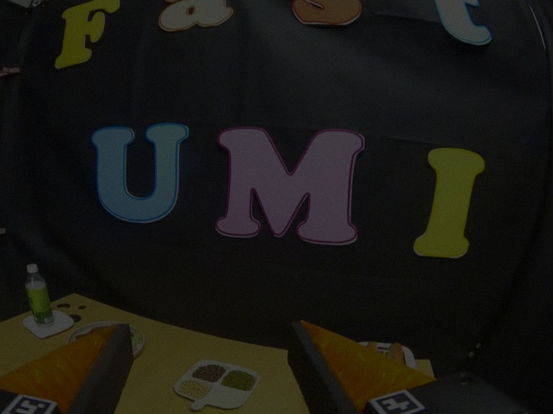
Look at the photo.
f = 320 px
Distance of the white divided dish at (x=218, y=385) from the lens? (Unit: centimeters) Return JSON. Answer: {"answer_cm": 56.8}
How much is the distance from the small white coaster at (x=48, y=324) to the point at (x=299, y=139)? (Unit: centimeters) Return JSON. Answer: {"answer_cm": 88.9}
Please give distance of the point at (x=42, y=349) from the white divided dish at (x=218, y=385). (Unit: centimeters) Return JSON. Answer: {"answer_cm": 46.1}
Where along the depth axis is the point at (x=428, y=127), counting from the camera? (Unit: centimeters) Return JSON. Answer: {"answer_cm": 68.8}
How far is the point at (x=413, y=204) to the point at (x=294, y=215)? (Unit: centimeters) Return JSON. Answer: {"answer_cm": 29.2}
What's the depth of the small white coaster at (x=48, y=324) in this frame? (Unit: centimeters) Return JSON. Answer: {"answer_cm": 68.6}
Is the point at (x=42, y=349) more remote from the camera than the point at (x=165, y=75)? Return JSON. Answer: {"answer": false}
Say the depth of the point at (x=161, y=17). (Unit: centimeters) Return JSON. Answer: {"answer_cm": 76.5}
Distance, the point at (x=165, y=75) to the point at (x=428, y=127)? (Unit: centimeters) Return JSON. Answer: {"answer_cm": 70.1}
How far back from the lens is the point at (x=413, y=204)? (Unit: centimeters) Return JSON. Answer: {"answer_cm": 72.2}
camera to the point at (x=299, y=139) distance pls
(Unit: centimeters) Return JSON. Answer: {"answer_cm": 75.0}
